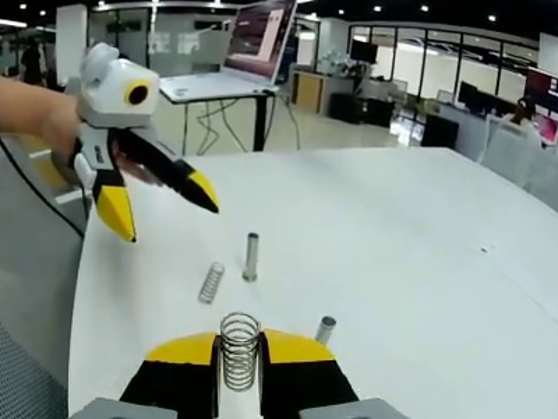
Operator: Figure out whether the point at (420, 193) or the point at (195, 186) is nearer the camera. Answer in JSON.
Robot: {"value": "point at (195, 186)"}
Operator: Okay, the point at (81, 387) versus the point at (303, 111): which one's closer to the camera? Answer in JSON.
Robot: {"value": "point at (81, 387)"}
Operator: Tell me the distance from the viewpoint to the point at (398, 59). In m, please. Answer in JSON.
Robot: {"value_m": 5.137}
